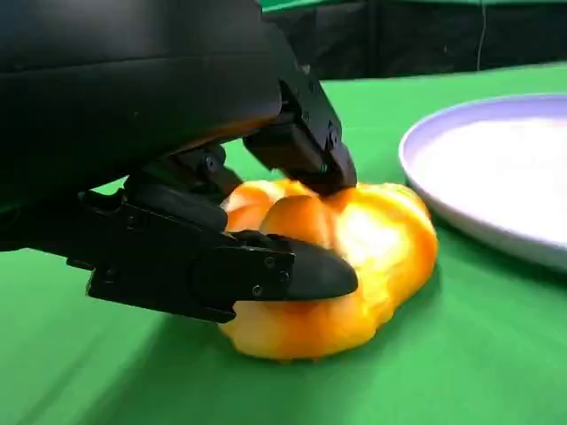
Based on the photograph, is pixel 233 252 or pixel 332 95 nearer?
pixel 233 252

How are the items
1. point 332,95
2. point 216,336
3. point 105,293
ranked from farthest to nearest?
1. point 332,95
2. point 216,336
3. point 105,293

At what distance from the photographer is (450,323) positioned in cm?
13.1

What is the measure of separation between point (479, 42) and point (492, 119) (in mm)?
629

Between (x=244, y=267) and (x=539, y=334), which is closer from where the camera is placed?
(x=244, y=267)

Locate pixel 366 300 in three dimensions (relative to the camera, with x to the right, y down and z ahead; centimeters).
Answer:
(2.6, 3.0, 11.8)

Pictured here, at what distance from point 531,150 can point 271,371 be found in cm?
23.0

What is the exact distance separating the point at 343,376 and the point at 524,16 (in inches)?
34.31

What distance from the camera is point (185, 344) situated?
0.457 ft

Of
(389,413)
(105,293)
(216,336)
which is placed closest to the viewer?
(105,293)

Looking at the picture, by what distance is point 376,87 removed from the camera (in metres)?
0.461

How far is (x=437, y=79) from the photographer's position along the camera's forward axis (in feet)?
1.494

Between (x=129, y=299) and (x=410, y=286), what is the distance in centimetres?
9.6

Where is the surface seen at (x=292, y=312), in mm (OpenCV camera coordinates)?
(1, 33, 115)

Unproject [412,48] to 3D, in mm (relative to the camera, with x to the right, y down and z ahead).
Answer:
(287, -385, 802)

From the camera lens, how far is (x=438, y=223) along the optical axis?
184mm

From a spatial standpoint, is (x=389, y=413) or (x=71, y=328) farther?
(x=71, y=328)

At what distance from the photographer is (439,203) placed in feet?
0.563

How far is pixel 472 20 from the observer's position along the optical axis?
28.88 inches

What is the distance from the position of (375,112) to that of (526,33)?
0.592 metres

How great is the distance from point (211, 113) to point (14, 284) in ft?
0.629

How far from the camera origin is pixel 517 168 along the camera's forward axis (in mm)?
220

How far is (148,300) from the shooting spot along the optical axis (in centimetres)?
8.3
